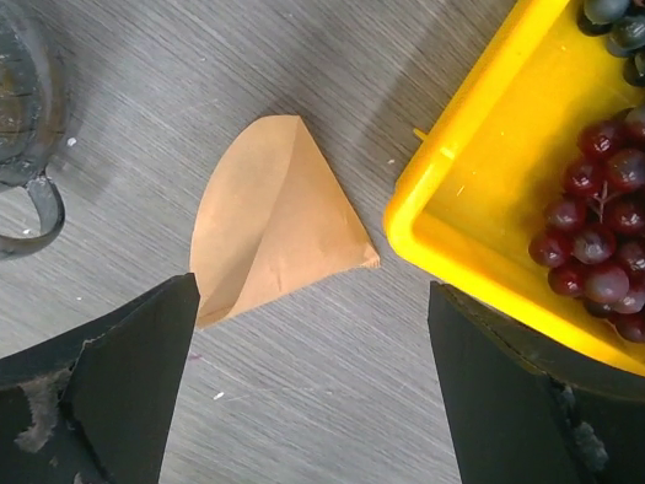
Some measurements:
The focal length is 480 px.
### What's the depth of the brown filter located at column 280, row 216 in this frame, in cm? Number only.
27.1

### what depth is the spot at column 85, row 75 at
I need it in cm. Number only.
24.0

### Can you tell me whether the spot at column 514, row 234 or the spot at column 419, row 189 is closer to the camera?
spot at column 419, row 189

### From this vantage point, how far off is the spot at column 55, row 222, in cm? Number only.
23.1

